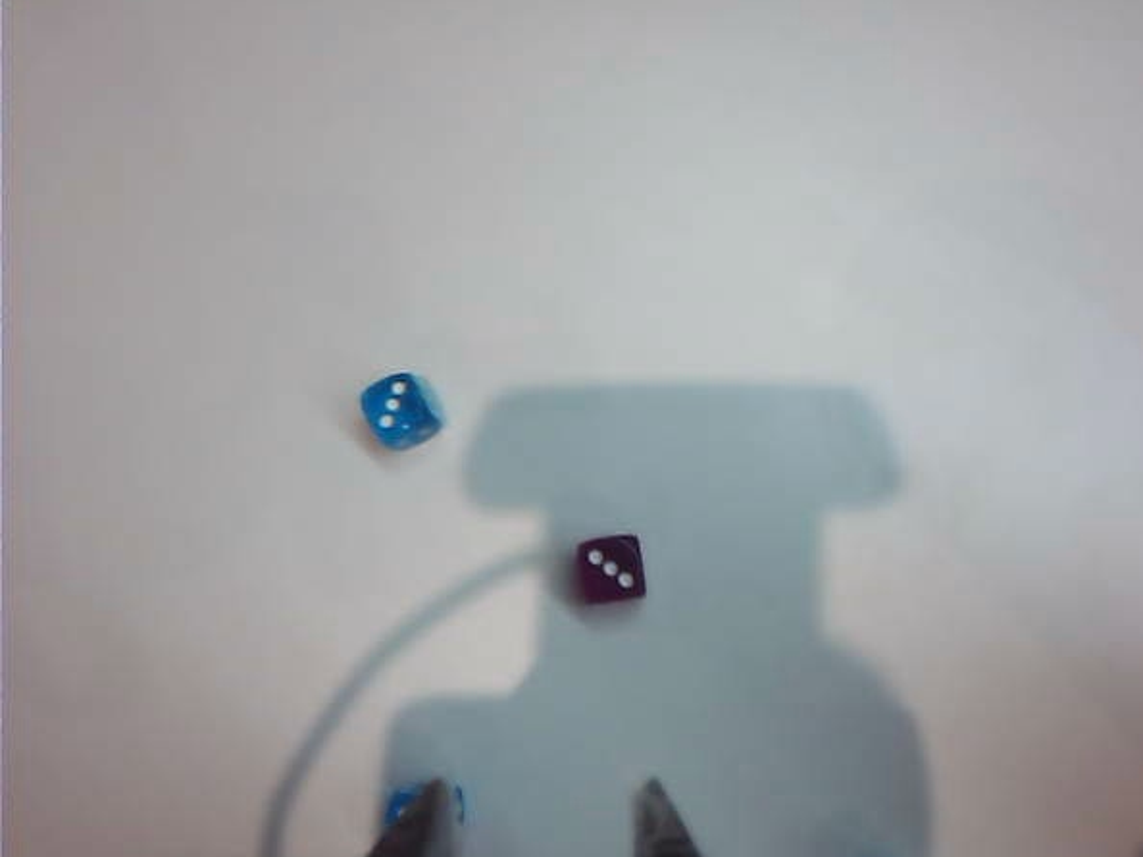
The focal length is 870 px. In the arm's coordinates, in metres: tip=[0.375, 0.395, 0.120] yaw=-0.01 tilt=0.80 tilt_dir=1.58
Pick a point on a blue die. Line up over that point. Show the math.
Blue die: pixel (405, 413)
Spot straight below the gripper: (594, 729)
Offset right in the image ~ -0.038 m
Offset up in the image ~ 0.059 m
Image right, in the arm's axes = (cos(yaw), sin(yaw)) = (cos(-0.01), sin(-0.01)) = (1.000, -0.010)
Image up, in the arm's axes = (-sin(yaw), cos(yaw)) = (0.010, 1.000)
Move = offset right * image right + offset up * image up = -0.038 * (1.000, -0.010) + 0.059 * (0.010, 1.000) = (-0.037, 0.059) m
Goal = tip + move = (0.375, 0.395) + (-0.037, 0.059) = (0.338, 0.454) m
Length of the move = sqrt((-0.037)**2 + 0.059**2) = 0.070 m
Lined up already (within 0.02 m)? 0.070 >= 0.02, so no
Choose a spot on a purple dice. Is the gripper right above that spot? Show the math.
Purple dice: pixel (609, 561)
Spot straight below the gripper: (594, 729)
Offset right in the image ~ 0.003 m
Offset up in the image ~ 0.030 m
Image right, in the arm's axes = (cos(yaw), sin(yaw)) = (cos(-0.01), sin(-0.01)) = (1.000, -0.010)
Image up, in the arm's axes = (-sin(yaw), cos(yaw)) = (0.010, 1.000)
Move = offset right * image right + offset up * image up = 0.003 * (1.000, -0.010) + 0.030 * (0.010, 1.000) = (0.003, 0.030) m
Goal = tip + move = (0.375, 0.395) + (0.003, 0.030) = (0.378, 0.425) m
Length of the move = sqrt(0.003**2 + 0.030**2) = 0.030 m
Lined up (within 0.02 m)? 0.030 >= 0.02, so no
